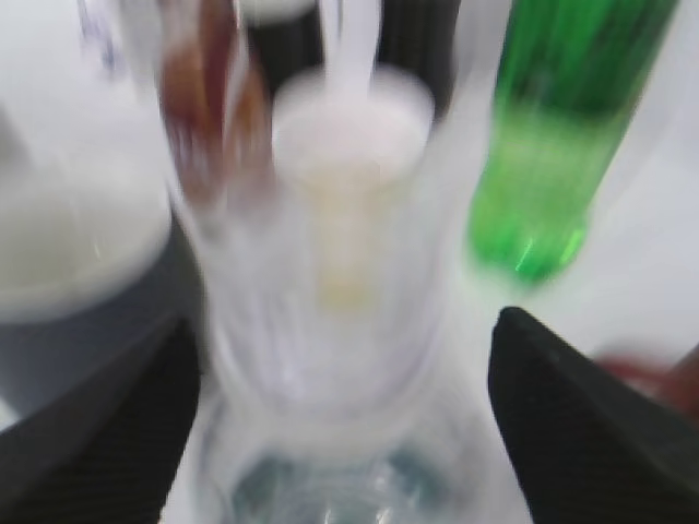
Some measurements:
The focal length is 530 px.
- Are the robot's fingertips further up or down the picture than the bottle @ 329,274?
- Down.
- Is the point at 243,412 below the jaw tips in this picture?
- Yes.
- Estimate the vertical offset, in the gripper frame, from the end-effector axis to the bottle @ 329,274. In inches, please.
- 3.0 inches down.
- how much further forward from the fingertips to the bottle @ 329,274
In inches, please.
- About 7.2 inches.
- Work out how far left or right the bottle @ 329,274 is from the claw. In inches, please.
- 0.3 inches to the left.
